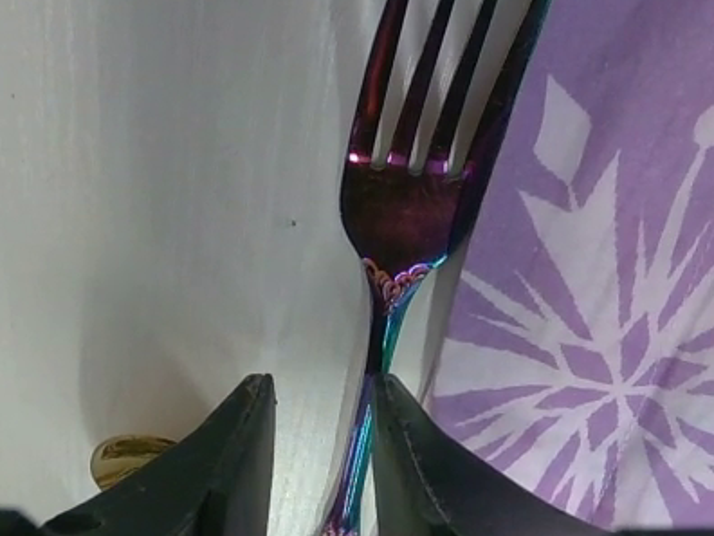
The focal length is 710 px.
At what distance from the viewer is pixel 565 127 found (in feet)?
0.417

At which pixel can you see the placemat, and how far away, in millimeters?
(668, 322), 145 millimeters

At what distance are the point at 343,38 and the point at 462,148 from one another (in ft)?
0.092

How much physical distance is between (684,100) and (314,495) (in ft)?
0.384

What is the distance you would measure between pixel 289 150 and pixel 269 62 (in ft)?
0.053

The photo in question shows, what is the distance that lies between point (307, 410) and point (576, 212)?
72 millimetres

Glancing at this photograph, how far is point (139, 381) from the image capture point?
157 millimetres

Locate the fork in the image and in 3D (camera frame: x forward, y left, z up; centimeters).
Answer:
[424, 177], at (13.0, -1.2, 1.6)

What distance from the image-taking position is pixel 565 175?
0.131m

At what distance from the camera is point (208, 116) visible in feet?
0.421

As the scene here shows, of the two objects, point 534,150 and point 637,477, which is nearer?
point 534,150

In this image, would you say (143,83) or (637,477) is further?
(637,477)

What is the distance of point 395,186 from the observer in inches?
5.17

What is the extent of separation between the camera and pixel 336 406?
15.8cm

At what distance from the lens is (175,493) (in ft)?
0.271

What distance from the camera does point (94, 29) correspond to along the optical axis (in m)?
0.122

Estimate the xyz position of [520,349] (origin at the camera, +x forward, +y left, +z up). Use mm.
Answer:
(149, -34, -17)

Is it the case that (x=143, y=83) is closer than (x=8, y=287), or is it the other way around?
(x=143, y=83)

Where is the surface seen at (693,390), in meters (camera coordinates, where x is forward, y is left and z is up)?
(0.152, -0.071, -0.026)
